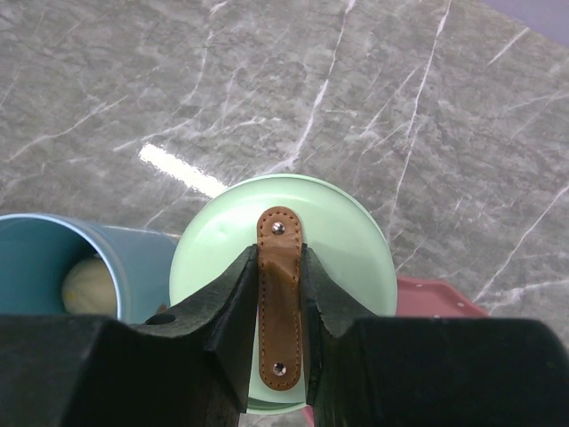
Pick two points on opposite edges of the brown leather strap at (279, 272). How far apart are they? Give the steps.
True span ≈ 7.7 cm
Edge pixels: (279, 207), (279, 390)
Span in the image = 390 - 207 = 183 px
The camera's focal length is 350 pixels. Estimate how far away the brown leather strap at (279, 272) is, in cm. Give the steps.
Depth = focal length · true span / span in the image = 350 · 7.7 / 183 = 14.7 cm
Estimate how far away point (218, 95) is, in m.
0.357
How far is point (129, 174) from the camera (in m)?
0.345
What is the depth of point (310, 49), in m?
0.367
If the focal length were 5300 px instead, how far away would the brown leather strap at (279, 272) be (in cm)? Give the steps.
Depth = focal length · true span / span in the image = 5300 · 7.7 / 183 = 223.0 cm
